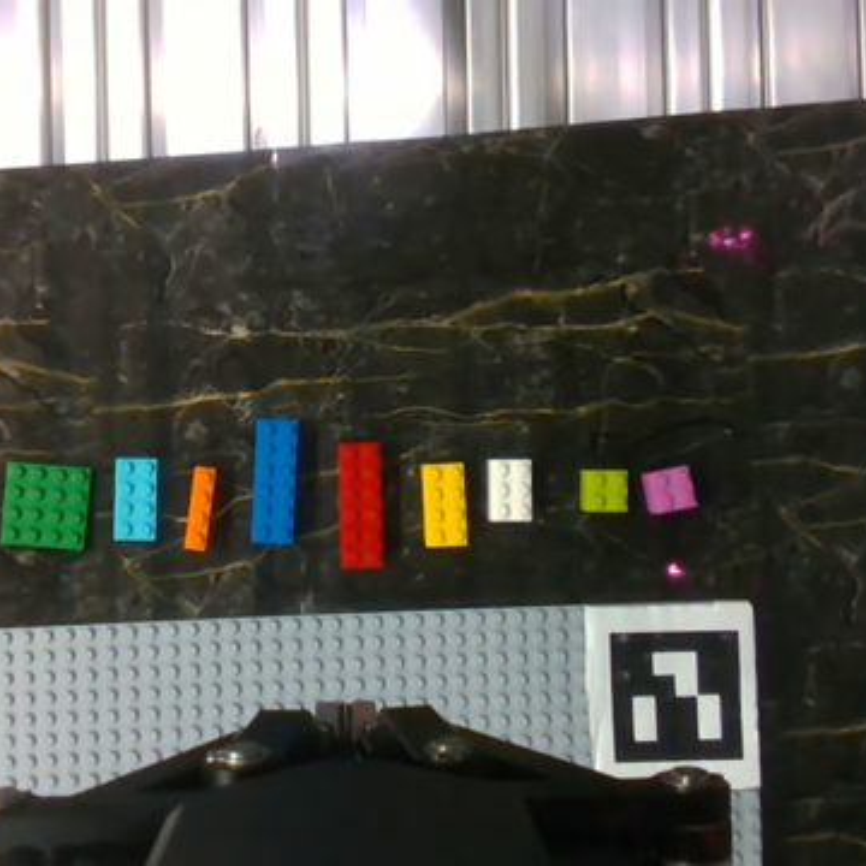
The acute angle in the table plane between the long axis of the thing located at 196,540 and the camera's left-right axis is 83°.
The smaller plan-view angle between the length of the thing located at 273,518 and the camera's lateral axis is 87°.
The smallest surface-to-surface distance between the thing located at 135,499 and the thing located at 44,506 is 0.01 meters.
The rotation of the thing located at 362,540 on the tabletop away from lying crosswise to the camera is 90°.
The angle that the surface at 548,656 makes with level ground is 1°.
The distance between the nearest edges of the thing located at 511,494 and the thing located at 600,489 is 0.02 meters.
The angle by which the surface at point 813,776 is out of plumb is 90°.
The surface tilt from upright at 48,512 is 88°.
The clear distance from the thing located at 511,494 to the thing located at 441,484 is 0.01 meters.
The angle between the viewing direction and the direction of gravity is 4°.
